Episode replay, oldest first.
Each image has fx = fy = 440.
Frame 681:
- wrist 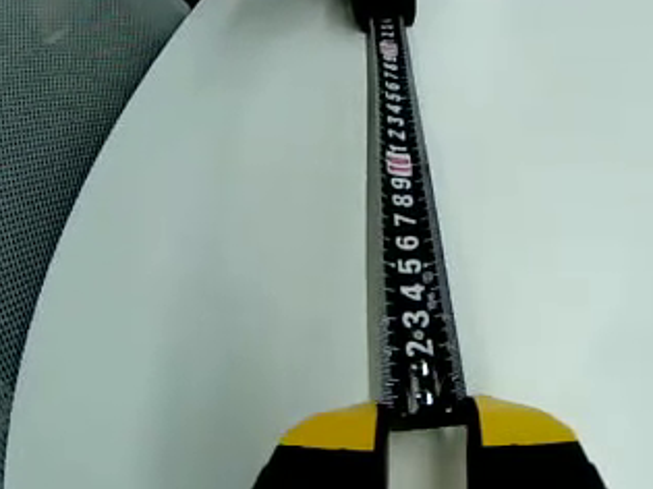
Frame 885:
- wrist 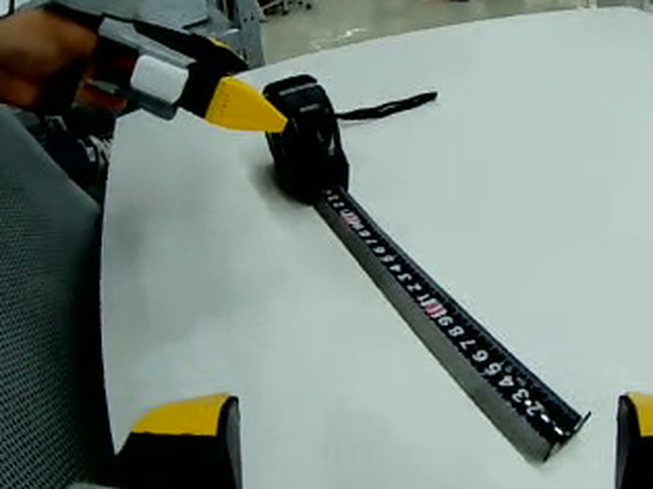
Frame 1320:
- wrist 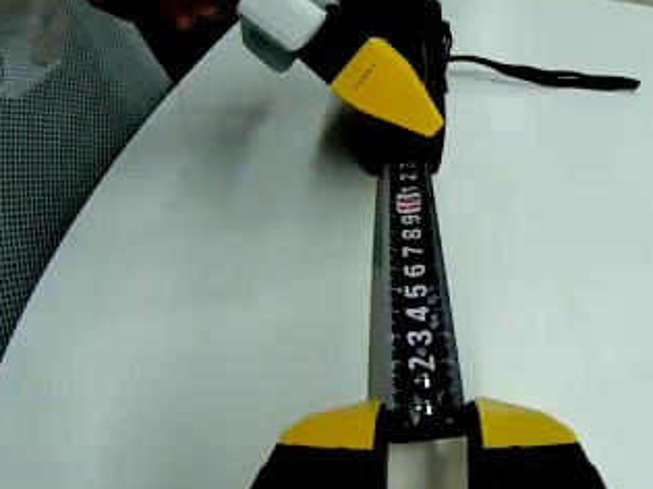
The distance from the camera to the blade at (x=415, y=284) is six inches.
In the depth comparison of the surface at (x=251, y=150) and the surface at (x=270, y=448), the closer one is the surface at (x=270, y=448).
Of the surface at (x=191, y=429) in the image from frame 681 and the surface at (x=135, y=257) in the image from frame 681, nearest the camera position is the surface at (x=191, y=429) in the image from frame 681.
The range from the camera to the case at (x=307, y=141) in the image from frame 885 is thirteen inches.
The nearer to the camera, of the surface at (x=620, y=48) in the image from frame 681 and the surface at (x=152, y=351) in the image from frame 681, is the surface at (x=152, y=351) in the image from frame 681.
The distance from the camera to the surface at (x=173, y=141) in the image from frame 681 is ten inches.
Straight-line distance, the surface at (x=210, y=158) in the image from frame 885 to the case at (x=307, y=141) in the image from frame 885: six inches.
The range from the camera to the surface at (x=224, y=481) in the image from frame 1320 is five inches.
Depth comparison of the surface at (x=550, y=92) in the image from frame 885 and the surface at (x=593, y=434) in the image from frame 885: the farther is the surface at (x=550, y=92) in the image from frame 885.
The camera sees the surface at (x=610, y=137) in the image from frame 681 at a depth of seven inches.
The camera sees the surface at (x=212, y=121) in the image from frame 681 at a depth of ten inches.
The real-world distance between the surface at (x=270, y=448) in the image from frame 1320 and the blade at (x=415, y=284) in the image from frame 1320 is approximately three inches.
